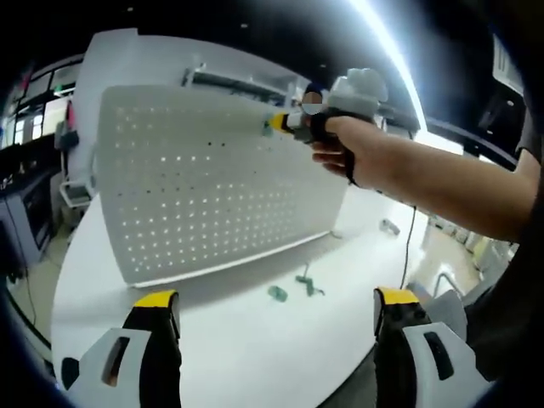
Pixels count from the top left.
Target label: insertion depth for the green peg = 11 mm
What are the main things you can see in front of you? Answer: Perforated board, white table, person's arm, handheld device, small green items
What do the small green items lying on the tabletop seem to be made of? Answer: Plastic, by the look of it
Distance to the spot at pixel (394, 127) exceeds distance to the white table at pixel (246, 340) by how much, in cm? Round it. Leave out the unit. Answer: 385
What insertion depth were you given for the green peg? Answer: The insertion depth given for the green peg is 11 mm.
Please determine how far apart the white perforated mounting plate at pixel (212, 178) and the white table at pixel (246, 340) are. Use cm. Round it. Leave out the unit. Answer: 29
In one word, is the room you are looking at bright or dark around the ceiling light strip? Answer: Bright
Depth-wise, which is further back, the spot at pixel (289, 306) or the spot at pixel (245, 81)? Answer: spot at pixel (245, 81)
